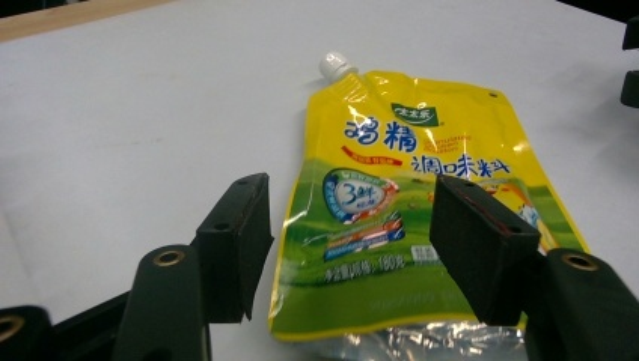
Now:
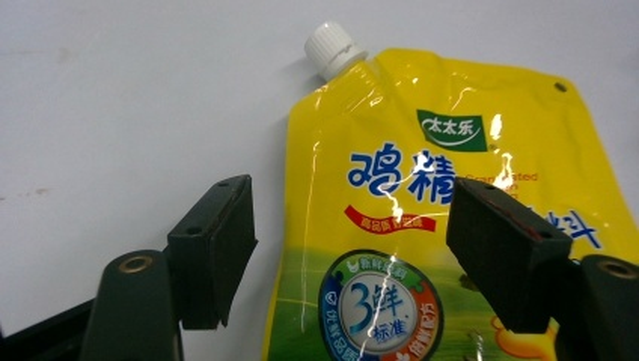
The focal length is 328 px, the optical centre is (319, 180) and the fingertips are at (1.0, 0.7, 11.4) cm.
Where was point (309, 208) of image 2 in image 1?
[319, 142]
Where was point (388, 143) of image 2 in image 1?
[370, 117]
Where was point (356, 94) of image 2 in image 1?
[350, 90]
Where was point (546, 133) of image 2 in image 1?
[480, 117]
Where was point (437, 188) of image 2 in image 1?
[403, 143]
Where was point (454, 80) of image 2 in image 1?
[418, 88]
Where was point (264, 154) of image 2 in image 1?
[291, 126]
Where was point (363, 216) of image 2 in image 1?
[353, 153]
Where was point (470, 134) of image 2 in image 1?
[428, 117]
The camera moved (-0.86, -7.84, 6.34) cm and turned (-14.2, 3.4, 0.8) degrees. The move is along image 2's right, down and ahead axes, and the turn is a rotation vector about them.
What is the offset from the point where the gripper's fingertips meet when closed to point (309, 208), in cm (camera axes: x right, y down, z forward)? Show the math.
In image 1: (319, 142)
Lens distortion: small
Without the rotation = (319, 142) rotated by (14.2, -3.4, -0.8) degrees = (298, 55)
Shift in y = 55 - 208 = -153 px
Pixels from centre = 55 - 180 = -125 px
Depth = (focal length · move down - pixels from centre · move ahead) / shift = (328 · (-7.84) - (-125) · 6.34) / (-153) = (-2571.52 - (-792.5)) / (-153) = -1779.02 / (-153) = 11.6 cm
Right of the camera = (x - centre x) · depth / focal length = (309 - 319) · 11.6 / 328 = -0.4 cm
Down from the camera = (y - centre y) · depth / focal length = (208 - 180) · 11.6 / 328 = 1.0 cm
Offset = (right, down, depth) - fingertips = (-0.4, 1.0, 11.6) - (1.0, 0.7, 11.4) = (-1.4, 0.3, 0.2) cm
If I closed now, would that point be between the fingertips? yes
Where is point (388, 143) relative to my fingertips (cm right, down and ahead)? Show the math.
In image 1: (370, 117)
Lens distortion: small
Without the rotation = (370, 117) rotated by (14.2, -3.4, -0.8) degrees = (352, 27)
Shift in y = 27 - 143 = -116 px
Pixels from centre = 27 - 180 = -153 px
Depth = (focal length · move down - pixels from centre · move ahead) / shift = (328 · (-7.84) - (-153) · 6.34) / (-116) = (-2571.52 - (-970.02)) / (-116) = -1601.5 / (-116) = 13.8 cm
Right of the camera = (x - centre x) · depth / focal length = (388 - 319) · 13.8 / 328 = 2.9 cm
Down from the camera = (y - centre y) · depth / focal length = (143 - 180) · 13.8 / 328 = -1.6 cm
Offset = (right, down, depth) - fingertips = (2.9, -1.6, 13.8) - (1.0, 0.7, 11.4) = (1.9, -2.3, 2.4) cm
If I closed now, would that point be between the fingertips? no
